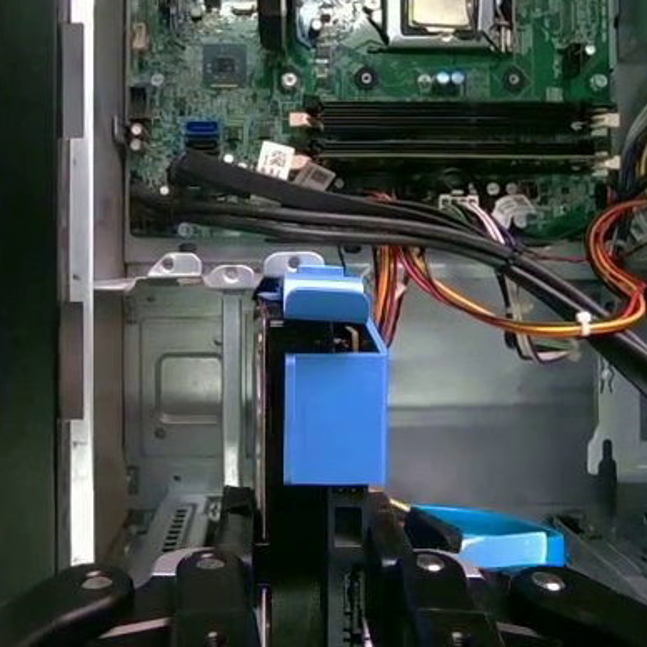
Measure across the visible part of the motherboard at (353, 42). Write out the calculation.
Real span ≈ 24.4 cm
Edge pixels: (129, 42), (611, 42)
Apparent span = 611 − 129 = 482 px
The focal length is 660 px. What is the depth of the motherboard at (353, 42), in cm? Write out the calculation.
Depth = focal length × real span / apparent span = 660 × 24.4 / 482 = 33.4 cm
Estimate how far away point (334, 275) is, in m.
0.14
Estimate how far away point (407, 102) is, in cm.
32.4
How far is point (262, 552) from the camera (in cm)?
13.1
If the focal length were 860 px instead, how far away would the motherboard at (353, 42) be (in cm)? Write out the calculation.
Depth = focal length × real span / apparent span = 860 × 24.4 / 482 = 43.5 cm
